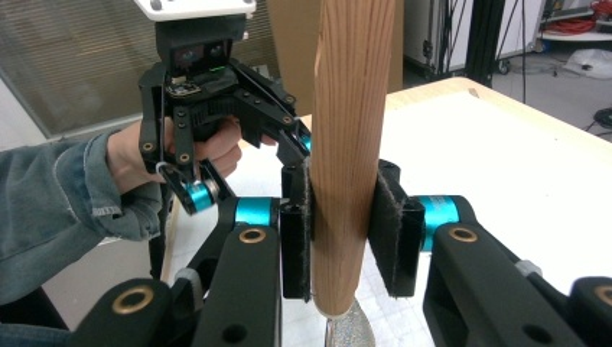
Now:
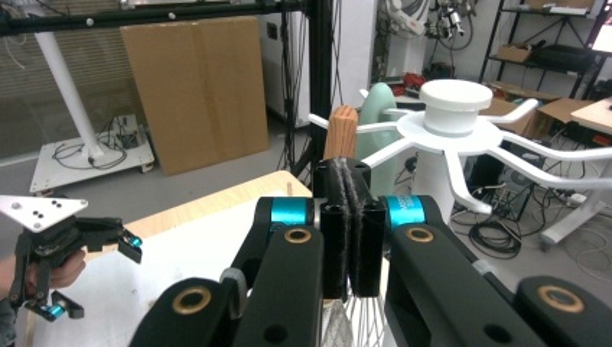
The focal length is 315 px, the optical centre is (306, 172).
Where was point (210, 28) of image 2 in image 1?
out of view
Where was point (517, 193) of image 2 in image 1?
out of view
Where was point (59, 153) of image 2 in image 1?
hidden
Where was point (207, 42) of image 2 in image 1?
out of view
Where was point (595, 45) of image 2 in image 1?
out of view
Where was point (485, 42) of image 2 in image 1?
out of view
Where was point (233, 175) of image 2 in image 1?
hidden
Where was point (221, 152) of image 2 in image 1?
hidden
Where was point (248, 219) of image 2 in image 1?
[423, 120]
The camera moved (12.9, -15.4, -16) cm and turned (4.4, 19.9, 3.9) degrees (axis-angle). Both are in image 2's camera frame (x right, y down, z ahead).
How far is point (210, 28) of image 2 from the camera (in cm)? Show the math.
Same point in image 1: out of view, so can't triangulate
Depth by eye ≈ 171.8 cm
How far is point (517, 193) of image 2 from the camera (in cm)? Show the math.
Same point in image 1: out of view, so can't triangulate
Depth by eye ≈ 149.3 cm
